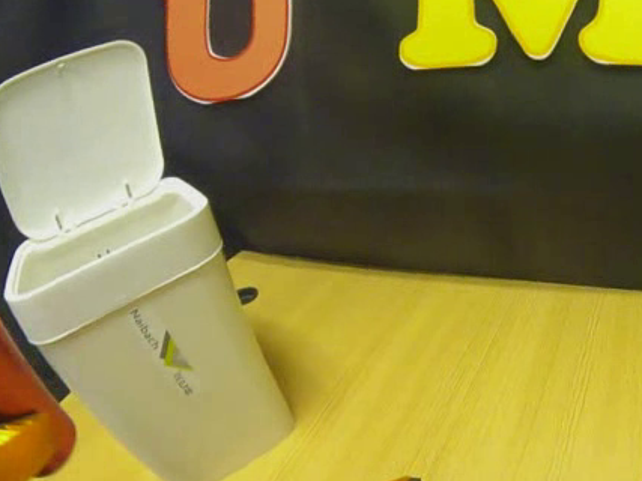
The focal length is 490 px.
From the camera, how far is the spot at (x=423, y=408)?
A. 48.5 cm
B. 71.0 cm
A. 48.5 cm
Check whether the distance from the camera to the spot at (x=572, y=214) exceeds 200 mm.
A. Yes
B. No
A. Yes
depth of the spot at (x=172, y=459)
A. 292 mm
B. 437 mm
B. 437 mm
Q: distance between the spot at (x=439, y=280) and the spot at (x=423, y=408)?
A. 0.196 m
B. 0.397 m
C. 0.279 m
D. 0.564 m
C. 0.279 m
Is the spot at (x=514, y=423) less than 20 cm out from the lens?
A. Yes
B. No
B. No
